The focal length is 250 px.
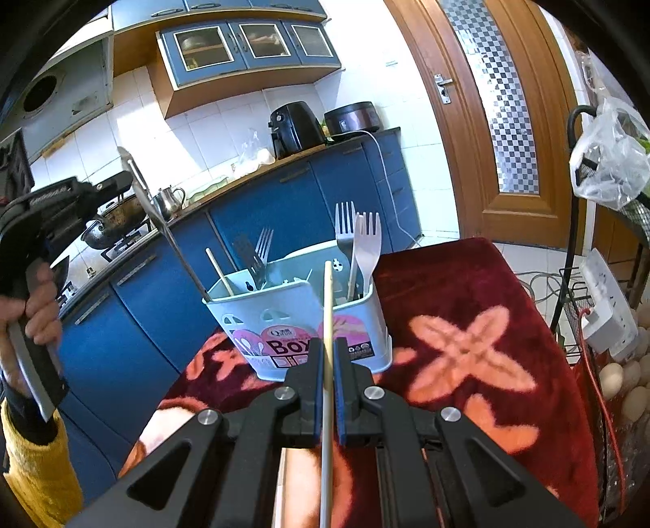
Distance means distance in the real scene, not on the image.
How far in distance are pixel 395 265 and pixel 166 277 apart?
64.1cm

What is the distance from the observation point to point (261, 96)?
3.905 ft

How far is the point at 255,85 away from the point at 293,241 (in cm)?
102.4

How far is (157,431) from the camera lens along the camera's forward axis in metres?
0.268

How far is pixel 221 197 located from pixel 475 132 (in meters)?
1.281

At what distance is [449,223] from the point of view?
147.7 centimetres

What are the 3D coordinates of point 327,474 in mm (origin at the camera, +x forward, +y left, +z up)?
(90, -1, -89)

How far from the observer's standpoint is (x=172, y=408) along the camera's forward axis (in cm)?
30.3

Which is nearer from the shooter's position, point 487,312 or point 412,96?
point 487,312

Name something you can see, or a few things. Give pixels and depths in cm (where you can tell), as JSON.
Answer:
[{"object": "cloth", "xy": [467, 325], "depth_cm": 27.4}, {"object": "door", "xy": [500, 102], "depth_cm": 77.1}, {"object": "chopstick", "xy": [327, 366]}, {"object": "caddy", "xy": [301, 325], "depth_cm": 24.6}, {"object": "counter", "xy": [284, 163], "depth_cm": 83.0}]

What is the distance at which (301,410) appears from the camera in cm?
7.4

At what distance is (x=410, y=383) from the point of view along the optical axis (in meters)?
0.241

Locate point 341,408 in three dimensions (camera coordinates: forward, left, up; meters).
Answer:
(0.074, -0.005, -0.042)

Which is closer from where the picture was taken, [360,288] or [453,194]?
[360,288]

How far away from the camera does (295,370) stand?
0.093 metres

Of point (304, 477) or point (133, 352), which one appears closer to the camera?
point (304, 477)

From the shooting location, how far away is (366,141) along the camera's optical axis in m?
1.135

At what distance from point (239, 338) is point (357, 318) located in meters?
0.146
